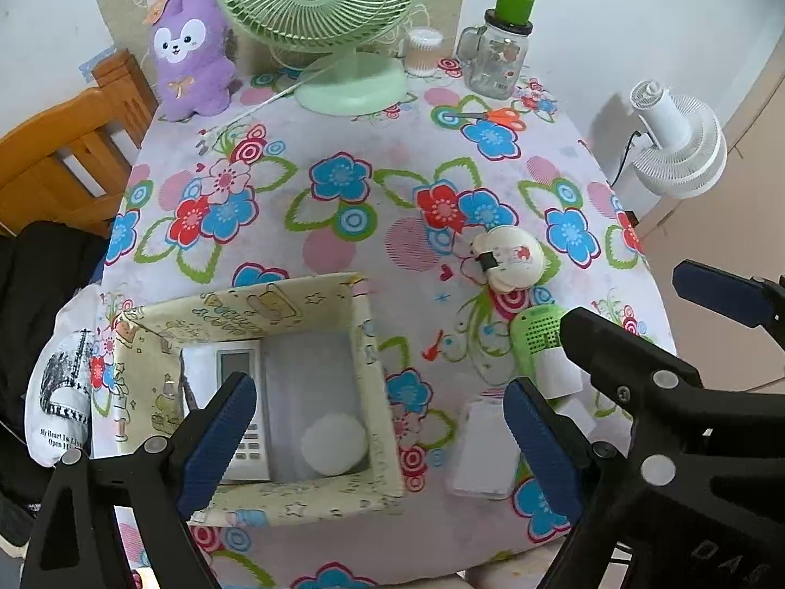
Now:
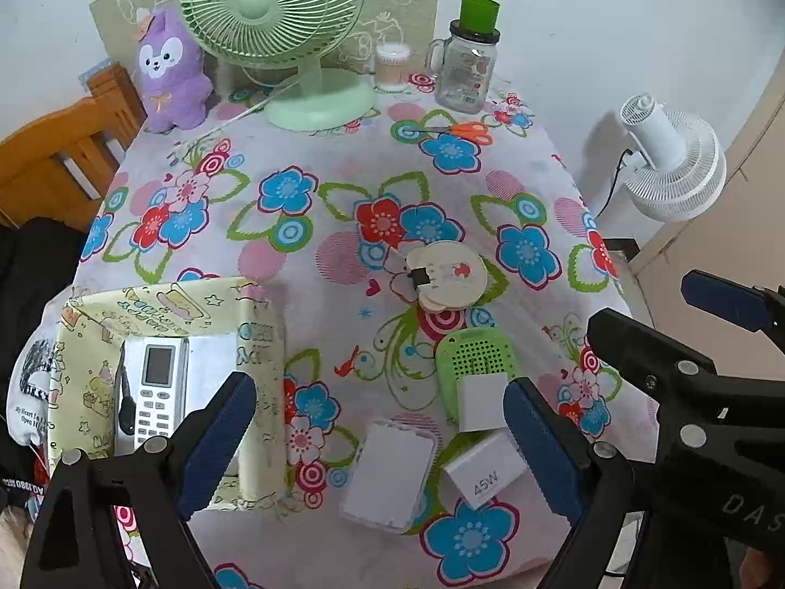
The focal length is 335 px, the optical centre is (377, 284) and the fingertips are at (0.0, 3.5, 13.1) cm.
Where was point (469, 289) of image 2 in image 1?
[532, 270]
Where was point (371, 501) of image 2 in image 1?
[478, 474]
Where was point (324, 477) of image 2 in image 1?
[424, 459]
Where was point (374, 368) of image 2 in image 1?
[459, 350]
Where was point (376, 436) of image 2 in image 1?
[477, 413]
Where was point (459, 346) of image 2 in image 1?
[530, 323]
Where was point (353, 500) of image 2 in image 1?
[462, 476]
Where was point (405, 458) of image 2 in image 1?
[499, 429]
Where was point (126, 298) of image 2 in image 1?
[205, 304]
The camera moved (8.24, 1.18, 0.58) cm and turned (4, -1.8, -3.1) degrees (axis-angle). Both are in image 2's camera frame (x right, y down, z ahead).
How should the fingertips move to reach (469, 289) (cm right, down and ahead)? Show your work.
Match in image 1: (532, 270)
Lens distortion: too large to triangulate
Depth by eye: about 31.0 cm
Right of the camera: about 8.8 cm
Down from the camera: about 0.5 cm
Offset = (right, down, depth) - fingertips = (8.8, 0.5, 31.0) - (0.0, 3.5, 13.1) = (8.8, -3.0, 17.9) cm
Between the fingers? no
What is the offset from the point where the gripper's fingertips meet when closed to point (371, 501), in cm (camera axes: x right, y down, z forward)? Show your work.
Match in image 1: (478, 474)
Lens distortion: too large to triangulate
Depth by eye: about 20.6 cm
Right of the camera: about -0.4 cm
Down from the camera: about 15.8 cm
Offset = (right, down, depth) - fingertips = (-0.4, 15.8, 20.6) - (0.0, 3.5, 13.1) = (-0.4, 12.3, 7.5) cm
Between the fingers? no
